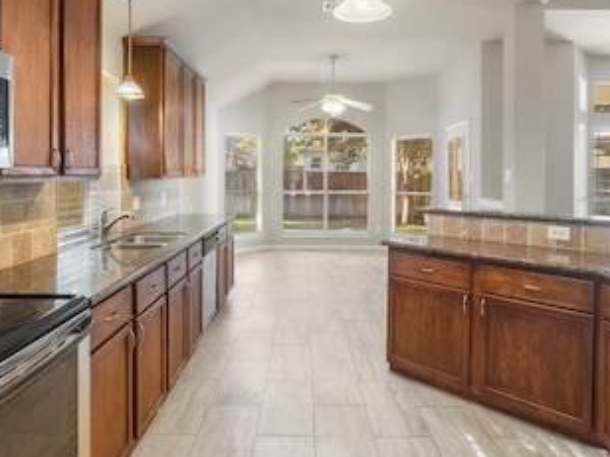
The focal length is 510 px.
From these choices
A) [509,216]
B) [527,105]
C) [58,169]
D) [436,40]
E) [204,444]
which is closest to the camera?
[58,169]

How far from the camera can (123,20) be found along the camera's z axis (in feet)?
11.8

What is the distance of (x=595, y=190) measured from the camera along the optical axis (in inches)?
267

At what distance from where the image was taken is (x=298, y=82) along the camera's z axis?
8.15 m

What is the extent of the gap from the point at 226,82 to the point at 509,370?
16.4ft

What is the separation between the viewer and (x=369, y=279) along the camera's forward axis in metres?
6.34

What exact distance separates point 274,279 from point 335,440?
3743 mm

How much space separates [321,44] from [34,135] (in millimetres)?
4407

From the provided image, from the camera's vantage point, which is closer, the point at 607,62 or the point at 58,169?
the point at 58,169

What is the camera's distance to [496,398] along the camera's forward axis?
294 centimetres

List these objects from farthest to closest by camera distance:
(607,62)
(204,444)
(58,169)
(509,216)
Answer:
(607,62) > (509,216) > (204,444) > (58,169)

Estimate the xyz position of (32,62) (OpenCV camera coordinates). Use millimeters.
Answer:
(-1089, -675, 1956)

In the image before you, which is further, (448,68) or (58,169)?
(448,68)

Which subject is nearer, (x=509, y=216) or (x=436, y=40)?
(x=509, y=216)

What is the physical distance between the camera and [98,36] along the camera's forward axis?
8.35 ft

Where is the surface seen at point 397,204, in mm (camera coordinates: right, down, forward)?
(1514, -445, 8321)

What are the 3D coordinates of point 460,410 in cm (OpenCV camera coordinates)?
(88, 100, 298)

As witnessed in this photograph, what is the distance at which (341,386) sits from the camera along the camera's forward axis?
10.7 ft

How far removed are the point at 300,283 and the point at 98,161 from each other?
3.79 meters

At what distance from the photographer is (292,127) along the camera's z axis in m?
8.31

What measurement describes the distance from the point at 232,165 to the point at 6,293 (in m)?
6.40

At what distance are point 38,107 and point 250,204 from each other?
6390mm

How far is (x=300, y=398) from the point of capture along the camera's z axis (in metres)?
3.11
